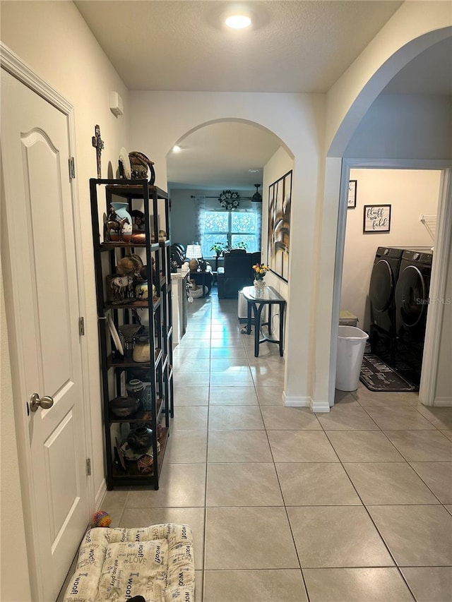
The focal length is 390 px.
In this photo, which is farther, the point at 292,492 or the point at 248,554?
the point at 292,492

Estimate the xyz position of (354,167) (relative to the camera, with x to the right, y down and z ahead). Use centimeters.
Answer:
(103, -107, 315)

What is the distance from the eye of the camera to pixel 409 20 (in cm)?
171

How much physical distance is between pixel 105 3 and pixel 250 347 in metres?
3.90

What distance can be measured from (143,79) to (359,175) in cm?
291

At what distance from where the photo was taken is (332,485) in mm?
2344

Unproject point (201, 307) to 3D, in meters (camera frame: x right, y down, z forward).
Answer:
(-0.48, 0.12, 7.66)

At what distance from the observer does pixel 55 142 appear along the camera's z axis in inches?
62.1

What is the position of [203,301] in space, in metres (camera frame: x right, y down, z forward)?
(-0.47, 0.01, 8.26)

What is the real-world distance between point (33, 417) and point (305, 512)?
152cm

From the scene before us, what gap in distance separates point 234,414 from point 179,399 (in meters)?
0.57

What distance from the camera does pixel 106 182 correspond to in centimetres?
200

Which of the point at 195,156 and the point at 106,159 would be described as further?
the point at 195,156

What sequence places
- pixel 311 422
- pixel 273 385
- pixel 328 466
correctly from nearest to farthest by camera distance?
pixel 328 466
pixel 311 422
pixel 273 385

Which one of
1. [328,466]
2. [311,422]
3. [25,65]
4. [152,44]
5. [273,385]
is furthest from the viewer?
[273,385]

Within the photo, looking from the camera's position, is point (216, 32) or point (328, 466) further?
point (328, 466)

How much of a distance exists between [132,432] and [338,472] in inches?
52.0

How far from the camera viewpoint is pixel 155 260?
2539 mm

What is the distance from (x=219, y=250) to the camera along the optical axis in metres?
10.4

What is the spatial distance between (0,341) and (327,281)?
8.10 feet

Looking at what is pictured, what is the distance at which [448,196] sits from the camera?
3.18m

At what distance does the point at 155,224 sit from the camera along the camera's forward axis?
7.97 ft

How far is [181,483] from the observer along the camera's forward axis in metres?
2.37
